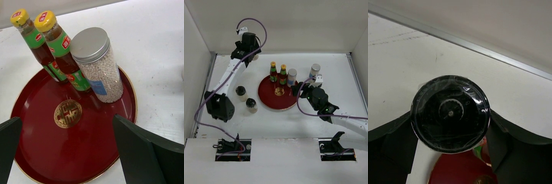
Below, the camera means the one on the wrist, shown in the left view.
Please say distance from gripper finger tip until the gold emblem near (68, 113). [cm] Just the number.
21.7

